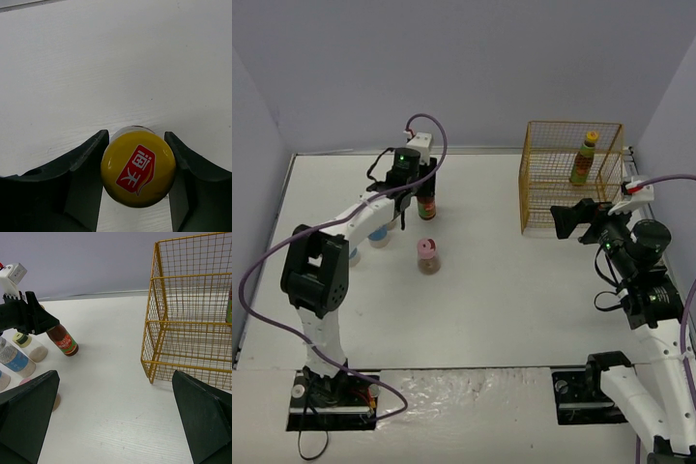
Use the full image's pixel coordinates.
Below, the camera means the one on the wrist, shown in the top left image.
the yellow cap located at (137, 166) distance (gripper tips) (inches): 2.2
